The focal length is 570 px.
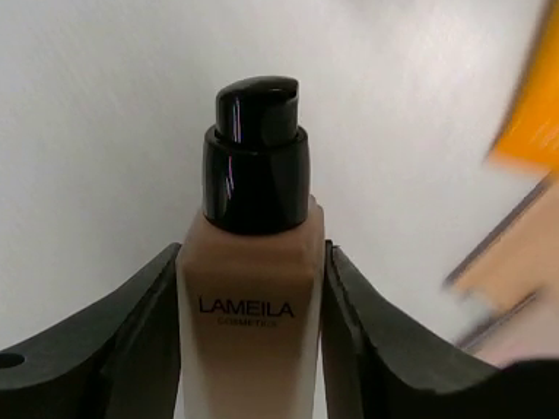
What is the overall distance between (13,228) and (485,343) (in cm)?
23.8

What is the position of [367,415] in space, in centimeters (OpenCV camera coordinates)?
(1.0, 2.4, 6.8)

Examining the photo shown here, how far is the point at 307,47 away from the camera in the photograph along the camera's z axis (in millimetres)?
261

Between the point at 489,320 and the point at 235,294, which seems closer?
the point at 235,294

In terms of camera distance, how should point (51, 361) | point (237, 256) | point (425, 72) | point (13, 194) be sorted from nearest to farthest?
point (51, 361) < point (237, 256) < point (425, 72) < point (13, 194)

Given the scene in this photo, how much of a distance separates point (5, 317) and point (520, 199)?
267 mm

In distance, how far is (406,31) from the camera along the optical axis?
0.257 m

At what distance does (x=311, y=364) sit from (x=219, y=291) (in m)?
0.028

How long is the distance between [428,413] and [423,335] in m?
0.045

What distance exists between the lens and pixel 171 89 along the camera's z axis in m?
0.268

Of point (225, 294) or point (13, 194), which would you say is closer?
point (225, 294)

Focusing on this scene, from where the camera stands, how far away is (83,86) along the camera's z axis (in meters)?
0.270

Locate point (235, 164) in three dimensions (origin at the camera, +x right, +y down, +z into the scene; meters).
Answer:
(-0.009, -0.009, 0.112)

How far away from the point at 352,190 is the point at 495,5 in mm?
106

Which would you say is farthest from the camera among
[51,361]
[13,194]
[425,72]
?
[13,194]

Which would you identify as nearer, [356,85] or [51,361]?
[51,361]

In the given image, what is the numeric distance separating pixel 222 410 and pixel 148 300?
0.044m

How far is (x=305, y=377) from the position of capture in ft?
0.418

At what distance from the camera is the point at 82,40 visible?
0.869ft

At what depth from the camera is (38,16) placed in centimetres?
26.3

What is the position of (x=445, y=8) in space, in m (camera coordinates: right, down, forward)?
(0.075, -0.091, 0.254)

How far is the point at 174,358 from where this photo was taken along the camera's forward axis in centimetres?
12.0

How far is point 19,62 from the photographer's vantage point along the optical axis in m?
0.268
